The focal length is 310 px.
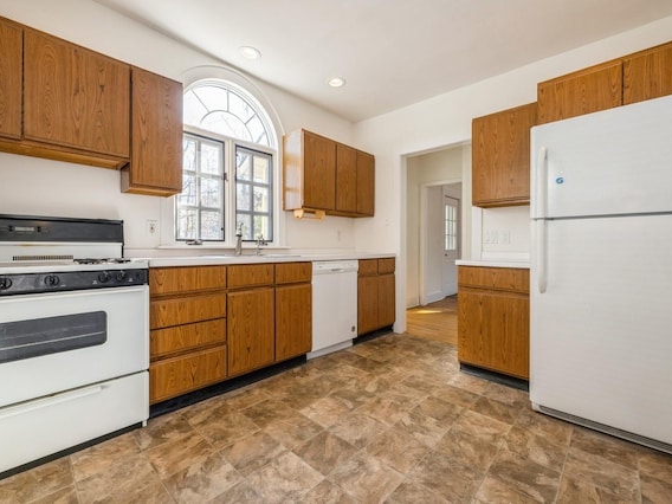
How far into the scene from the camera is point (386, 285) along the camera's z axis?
3.59 meters

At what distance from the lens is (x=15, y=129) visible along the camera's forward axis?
1653mm

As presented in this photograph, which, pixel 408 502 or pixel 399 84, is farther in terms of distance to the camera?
pixel 399 84

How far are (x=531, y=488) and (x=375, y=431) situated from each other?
750 mm

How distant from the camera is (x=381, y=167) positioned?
391 centimetres

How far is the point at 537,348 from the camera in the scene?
193 cm

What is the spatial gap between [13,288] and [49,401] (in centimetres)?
56

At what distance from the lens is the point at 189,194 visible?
104 inches

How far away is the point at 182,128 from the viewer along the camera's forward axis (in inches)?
91.5

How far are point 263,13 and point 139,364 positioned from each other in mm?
2382

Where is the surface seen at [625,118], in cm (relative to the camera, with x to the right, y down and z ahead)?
(152, -70, 163)

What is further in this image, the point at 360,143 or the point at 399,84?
the point at 360,143

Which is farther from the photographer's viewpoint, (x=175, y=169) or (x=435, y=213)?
(x=435, y=213)

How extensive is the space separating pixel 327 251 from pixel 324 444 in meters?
2.36

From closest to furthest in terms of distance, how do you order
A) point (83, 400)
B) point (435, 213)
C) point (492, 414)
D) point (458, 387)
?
point (83, 400) → point (492, 414) → point (458, 387) → point (435, 213)

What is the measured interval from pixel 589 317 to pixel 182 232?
9.40ft

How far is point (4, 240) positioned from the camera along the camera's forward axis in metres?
1.77

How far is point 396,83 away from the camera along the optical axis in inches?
123

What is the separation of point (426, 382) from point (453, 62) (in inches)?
106

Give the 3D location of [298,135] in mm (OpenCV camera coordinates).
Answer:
(-372, -1172, 3161)

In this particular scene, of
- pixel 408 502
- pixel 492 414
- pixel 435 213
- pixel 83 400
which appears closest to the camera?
pixel 408 502

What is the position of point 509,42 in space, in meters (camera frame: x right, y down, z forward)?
(1.36, -1.64, 2.45)

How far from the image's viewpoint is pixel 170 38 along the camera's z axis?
2479 mm
